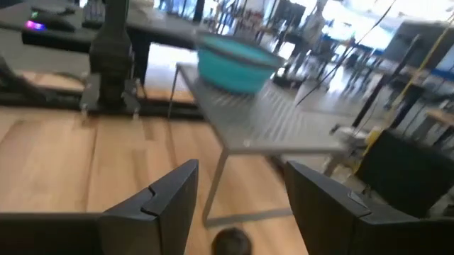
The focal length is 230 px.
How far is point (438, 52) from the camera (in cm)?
214.9
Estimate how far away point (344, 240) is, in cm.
6.3
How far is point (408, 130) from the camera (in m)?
2.426
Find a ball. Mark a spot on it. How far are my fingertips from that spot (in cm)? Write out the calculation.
Where the fingertips would meet: pixel (247, 168), depth ~ 10.9 cm
Ball: pixel (233, 241), depth ~ 29.7 cm
Forward = object depth - fingertip depth = 29.7 - 10.9 = 18.8 cm
Right of the fingertips ~ 0.1 cm
Down from the fingertips ~ 12.8 cm
Total distance = sqrt(forward**2 + right**2 + down**2) = sqrt(18.8**2 + 0.1**2 + 12.8**2) = 22.7 cm
